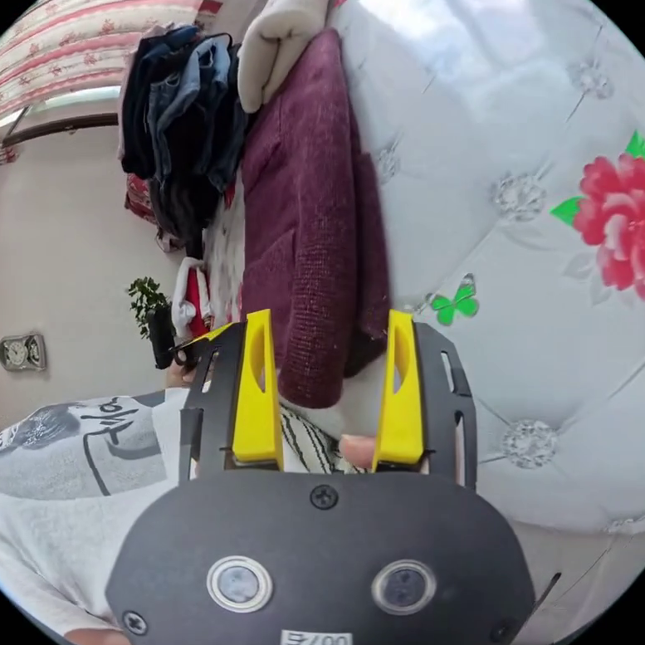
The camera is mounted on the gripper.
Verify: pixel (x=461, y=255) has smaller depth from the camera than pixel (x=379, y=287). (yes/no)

Yes

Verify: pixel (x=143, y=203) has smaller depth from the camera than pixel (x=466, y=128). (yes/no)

No

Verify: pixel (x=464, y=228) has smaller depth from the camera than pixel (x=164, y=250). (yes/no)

Yes

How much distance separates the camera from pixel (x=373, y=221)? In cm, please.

Approximately 19.9 centimeters

